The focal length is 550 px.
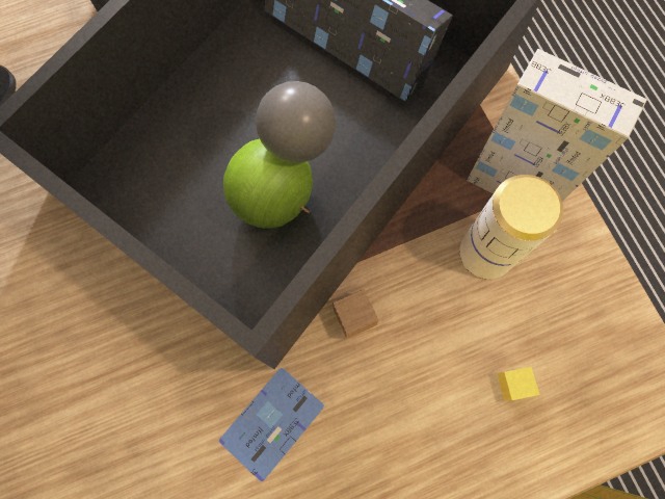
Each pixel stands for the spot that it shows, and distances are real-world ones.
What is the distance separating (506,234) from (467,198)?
0.481 feet

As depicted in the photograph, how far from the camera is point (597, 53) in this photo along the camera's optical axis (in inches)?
66.27

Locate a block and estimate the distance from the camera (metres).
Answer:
(355, 313), 0.496 metres

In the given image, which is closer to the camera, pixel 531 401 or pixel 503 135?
pixel 503 135

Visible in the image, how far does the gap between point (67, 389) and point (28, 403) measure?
3.6cm

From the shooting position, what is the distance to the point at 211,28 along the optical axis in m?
0.61

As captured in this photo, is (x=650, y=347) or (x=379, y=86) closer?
(x=650, y=347)

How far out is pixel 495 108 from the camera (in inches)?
23.09

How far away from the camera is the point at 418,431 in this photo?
0.50 meters

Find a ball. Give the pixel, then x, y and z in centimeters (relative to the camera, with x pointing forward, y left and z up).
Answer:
[295, 122], at (43.1, 2.9, 9.9)

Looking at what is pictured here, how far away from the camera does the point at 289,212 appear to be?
1.632 feet

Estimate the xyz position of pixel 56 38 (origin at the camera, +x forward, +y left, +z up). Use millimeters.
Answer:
(622, 310, 237)

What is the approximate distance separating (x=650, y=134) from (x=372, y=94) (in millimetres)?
1355

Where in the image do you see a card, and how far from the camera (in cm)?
(271, 424), 50.0 cm

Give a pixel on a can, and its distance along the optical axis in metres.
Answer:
(511, 226), 0.409 metres

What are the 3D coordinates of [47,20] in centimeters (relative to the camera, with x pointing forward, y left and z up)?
(63.0, 32.5, 26.1)

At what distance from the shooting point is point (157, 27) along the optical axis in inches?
21.15

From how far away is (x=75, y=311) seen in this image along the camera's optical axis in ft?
1.75

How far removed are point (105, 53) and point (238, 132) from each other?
143 millimetres

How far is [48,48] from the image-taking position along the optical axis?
0.62 meters
